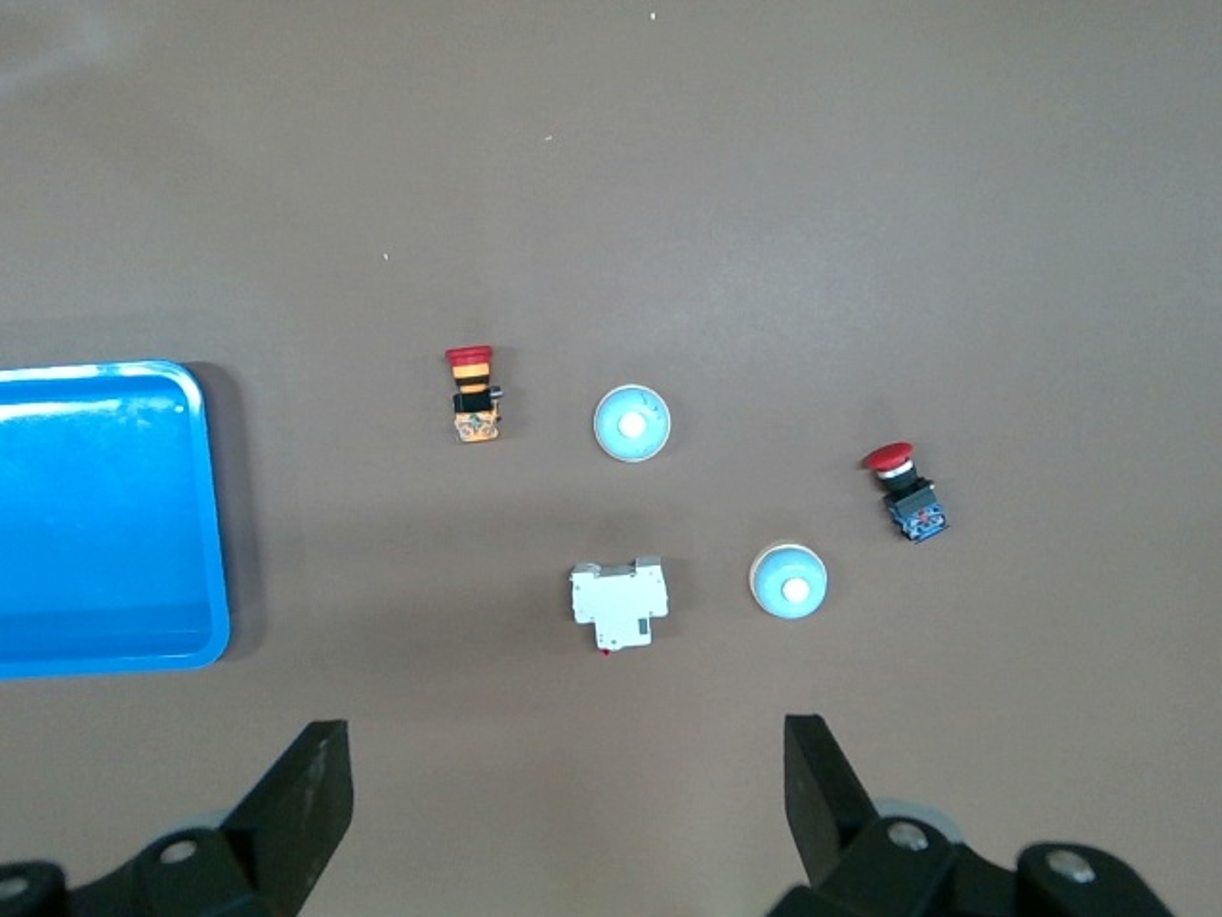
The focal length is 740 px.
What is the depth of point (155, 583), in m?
0.648
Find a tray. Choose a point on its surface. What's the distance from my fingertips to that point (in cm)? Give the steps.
Where the fingertips would meet: at (566, 730), depth ≈ 16.4 cm
Tray: at (111, 574), depth ≈ 64.7 cm
Forward = object depth − fingertip depth = 64.7 − 16.4 = 48.3 cm
Right of the fingertips ≈ -43.5 cm
Down from the fingertips ≈ 4.0 cm
Distance = √(forward² + right² + down²) = √(48.3² + (-43.5)² + 4.0²) = 65.1 cm
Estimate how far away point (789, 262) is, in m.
0.611
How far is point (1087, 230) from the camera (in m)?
0.601
